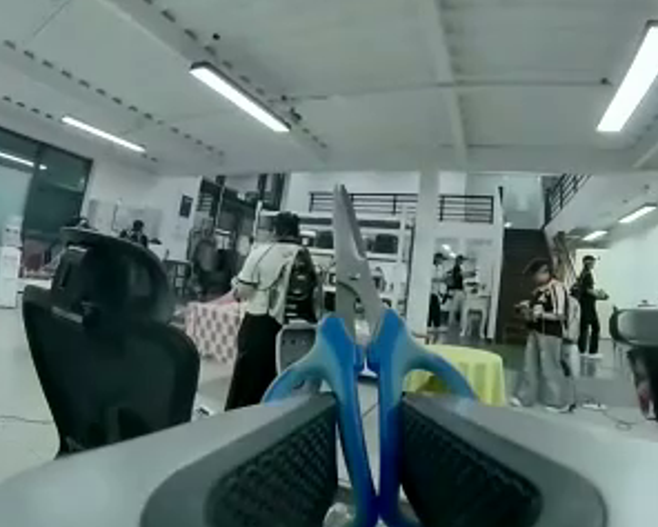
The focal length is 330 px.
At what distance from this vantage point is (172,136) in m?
4.403

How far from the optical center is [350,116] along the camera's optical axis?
3.347 meters

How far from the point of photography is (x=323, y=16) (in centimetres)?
192.5

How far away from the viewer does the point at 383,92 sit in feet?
9.014

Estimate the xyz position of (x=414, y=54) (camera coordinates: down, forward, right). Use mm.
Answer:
(-1569, 2164, 617)

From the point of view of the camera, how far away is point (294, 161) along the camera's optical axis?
14.393 ft

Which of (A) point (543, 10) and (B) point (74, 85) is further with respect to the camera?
(B) point (74, 85)

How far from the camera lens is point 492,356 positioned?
6.421 ft

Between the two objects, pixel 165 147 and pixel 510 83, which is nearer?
pixel 510 83

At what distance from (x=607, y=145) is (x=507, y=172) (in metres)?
1.194

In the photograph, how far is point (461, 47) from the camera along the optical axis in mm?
1990

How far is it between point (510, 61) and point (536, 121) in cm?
100.9

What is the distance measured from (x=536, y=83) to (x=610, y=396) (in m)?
3.202

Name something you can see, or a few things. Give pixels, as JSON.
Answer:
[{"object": "scissors", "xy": [352, 412]}]

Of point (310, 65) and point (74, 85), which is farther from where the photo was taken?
point (74, 85)

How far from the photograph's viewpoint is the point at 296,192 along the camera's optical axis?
16.043ft

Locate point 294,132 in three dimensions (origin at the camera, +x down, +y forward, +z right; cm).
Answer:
(-153.7, 375.9, -42.8)

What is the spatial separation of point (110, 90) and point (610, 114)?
480.6 cm
